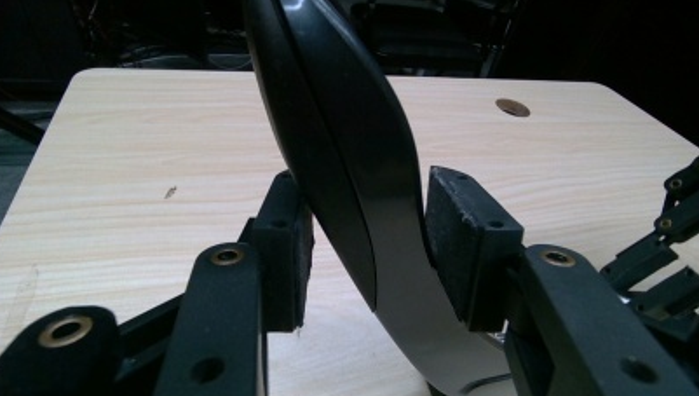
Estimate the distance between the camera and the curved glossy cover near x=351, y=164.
roughly 0.077 m
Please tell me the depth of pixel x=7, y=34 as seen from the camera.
roughly 1.205 m
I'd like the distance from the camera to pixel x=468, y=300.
roughly 0.085 m
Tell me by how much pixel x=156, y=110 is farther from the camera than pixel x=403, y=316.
roughly 0.282 m
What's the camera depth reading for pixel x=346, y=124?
roughly 0.073 m
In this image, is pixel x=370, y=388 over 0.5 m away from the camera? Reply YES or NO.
NO
